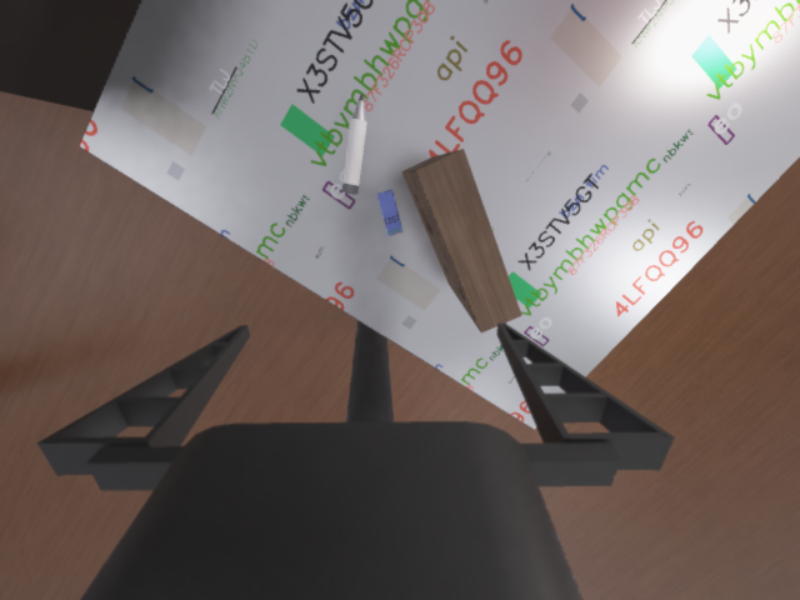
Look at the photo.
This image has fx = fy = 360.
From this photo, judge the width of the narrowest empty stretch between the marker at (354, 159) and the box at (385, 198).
~1 in
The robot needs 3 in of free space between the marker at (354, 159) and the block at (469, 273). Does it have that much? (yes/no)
no
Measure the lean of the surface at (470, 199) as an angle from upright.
~90°
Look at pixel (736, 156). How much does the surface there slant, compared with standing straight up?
~90°
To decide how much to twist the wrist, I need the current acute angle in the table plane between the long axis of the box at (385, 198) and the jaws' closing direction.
~76°
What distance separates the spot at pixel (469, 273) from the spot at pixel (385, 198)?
~7 in
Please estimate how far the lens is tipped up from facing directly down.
~20°
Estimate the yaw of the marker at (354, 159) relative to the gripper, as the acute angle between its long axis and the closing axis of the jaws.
~80°
